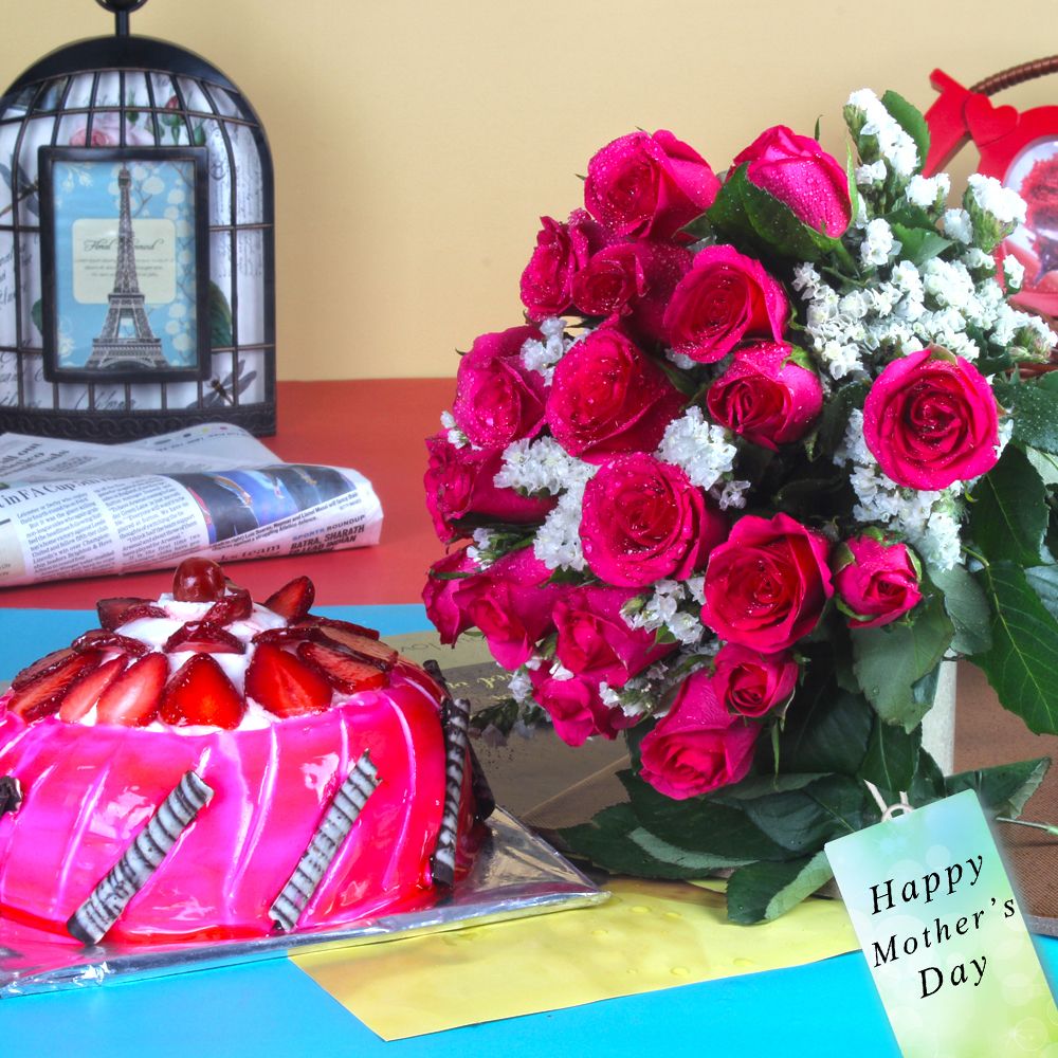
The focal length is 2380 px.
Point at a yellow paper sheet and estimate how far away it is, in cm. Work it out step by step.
Pixel: (570, 960)
Endpoints: (321, 985), (845, 922)
Apparent size = sqrt((845 - 321)^2 + (985 - 922)^2) = 528 px
Physical size ≈ 17.9 cm
Distance = focal length * physical size / apparent size = 2380 * 17.9 / 528 = 80.7 cm
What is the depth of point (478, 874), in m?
0.85
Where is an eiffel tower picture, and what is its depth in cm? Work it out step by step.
Pixel: (125, 307)
Endpoints: (123, 165), (127, 368)
Apparent size = sqrt((127 - 123)^2 + (368 - 165)^2) = 203 px
Physical size ≈ 13.5 cm
Distance = focal length * physical size / apparent size = 2380 * 13.5 / 203 = 158.3 cm
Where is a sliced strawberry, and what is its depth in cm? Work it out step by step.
Pixel: (51, 687)
Endpoints: (13, 712), (97, 651)
Apparent size = sqrt((97 - 13)^2 + (712 - 651)^2) = 104 px
Physical size ≈ 3.7 cm
Distance = focal length * physical size / apparent size = 2380 * 3.7 / 104 = 84.7 cm
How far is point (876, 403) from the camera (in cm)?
77.3
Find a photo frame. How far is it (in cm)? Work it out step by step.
Pixel: (125, 265)
Endpoints: (121, 148), (127, 383)
Apparent size = sqrt((127 - 121)^2 + (383 - 148)^2) = 235 px
Physical size ≈ 15.6 cm
Distance = focal length * physical size / apparent size = 2380 * 15.6 / 235 = 158.0 cm
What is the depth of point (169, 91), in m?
1.58
